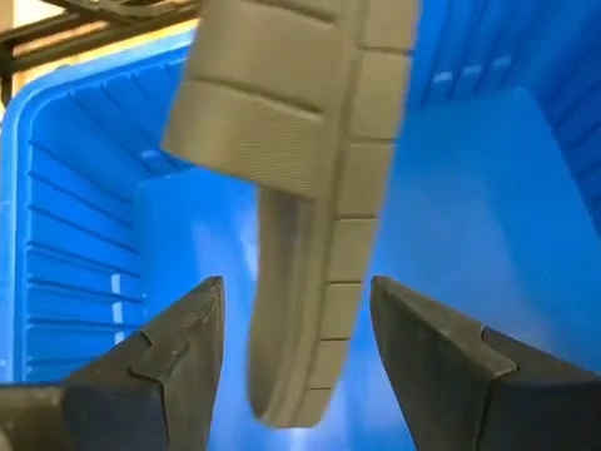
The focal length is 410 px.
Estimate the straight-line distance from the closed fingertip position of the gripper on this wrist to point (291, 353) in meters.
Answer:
0.055

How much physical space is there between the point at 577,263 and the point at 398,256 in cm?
18.2

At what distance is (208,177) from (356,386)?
12.16 inches

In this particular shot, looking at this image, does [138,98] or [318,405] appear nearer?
[318,405]

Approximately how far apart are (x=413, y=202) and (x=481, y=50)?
173 millimetres

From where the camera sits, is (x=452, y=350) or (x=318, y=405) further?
(x=318, y=405)

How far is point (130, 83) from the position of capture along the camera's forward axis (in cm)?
36.5

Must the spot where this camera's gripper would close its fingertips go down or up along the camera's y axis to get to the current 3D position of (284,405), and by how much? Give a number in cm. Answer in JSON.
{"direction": "down", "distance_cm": 5.7}

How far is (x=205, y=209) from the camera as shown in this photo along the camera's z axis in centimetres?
51.8

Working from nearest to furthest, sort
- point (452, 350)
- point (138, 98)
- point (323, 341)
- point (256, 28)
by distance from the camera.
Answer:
point (452, 350)
point (256, 28)
point (323, 341)
point (138, 98)

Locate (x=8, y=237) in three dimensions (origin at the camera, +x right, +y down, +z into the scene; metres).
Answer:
(-0.240, 0.010, 0.314)

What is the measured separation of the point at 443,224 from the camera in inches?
18.87

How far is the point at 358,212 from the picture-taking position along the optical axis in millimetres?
128

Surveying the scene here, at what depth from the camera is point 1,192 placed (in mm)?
326

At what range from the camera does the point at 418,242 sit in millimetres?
476

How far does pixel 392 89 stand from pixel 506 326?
401 millimetres

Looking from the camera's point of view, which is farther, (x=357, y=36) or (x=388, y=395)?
(x=388, y=395)

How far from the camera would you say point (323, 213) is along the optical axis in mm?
126

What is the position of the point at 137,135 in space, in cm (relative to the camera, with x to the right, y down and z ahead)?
(-18.3, -10.1, 44.2)

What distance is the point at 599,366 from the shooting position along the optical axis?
418mm

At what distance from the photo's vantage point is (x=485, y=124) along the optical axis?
507 millimetres

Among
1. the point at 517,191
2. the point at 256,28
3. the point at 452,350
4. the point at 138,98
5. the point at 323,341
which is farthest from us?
the point at 517,191

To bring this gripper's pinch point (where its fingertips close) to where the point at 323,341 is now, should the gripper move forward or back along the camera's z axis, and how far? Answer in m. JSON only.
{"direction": "forward", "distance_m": 0.041}

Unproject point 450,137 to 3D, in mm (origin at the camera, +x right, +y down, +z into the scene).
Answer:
(180, -107, 507)

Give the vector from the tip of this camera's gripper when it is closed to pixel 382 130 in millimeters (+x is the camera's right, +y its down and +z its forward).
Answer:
(22, -45, 9)

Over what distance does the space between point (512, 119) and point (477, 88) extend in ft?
0.186

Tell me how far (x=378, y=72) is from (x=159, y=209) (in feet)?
1.512
